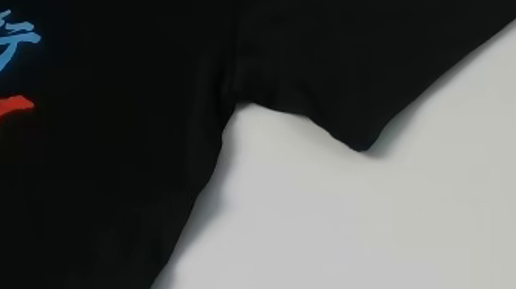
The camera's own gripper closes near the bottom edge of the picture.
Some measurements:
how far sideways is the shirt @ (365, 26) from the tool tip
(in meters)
0.07 m right
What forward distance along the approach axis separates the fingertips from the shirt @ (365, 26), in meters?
0.35 m
